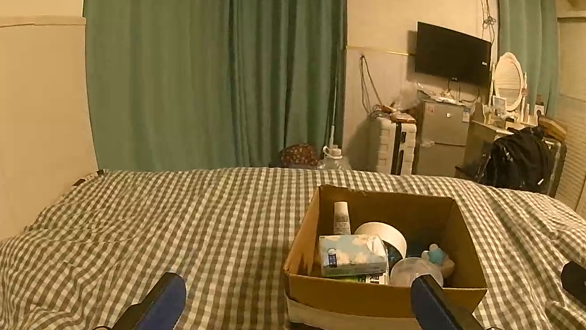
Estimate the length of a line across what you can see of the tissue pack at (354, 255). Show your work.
True size: about 7.4 cm
Edges: (319, 257), (386, 254)
Apparent size = sqrt((386 - 319)^2 + (257 - 254)^2) = 67 px
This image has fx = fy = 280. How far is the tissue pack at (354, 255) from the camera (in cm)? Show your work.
Distance = focal length * true size / apparent size = 280 * 7.4 / 67 = 30.9 cm
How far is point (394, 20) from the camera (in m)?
1.79
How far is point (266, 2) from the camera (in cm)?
185.6
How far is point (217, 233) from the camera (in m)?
0.48
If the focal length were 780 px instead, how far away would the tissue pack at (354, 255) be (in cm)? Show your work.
Distance = focal length * true size / apparent size = 780 * 7.4 / 67 = 86.1 cm
